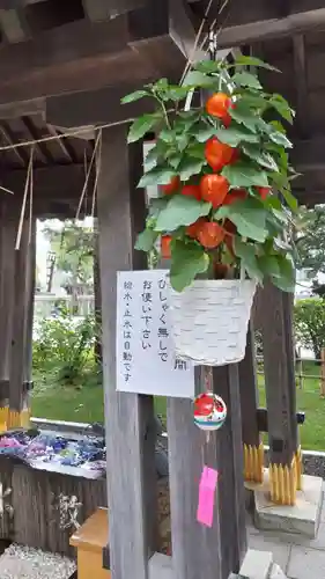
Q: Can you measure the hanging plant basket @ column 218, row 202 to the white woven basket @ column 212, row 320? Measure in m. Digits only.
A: 0.27
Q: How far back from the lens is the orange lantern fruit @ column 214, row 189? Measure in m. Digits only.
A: 1.51
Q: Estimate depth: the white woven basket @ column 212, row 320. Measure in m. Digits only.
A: 1.57
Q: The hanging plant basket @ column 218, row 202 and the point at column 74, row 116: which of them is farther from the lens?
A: point at column 74, row 116
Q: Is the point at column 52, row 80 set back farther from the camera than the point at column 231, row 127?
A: yes
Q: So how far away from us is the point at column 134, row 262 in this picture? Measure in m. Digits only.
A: 2.13
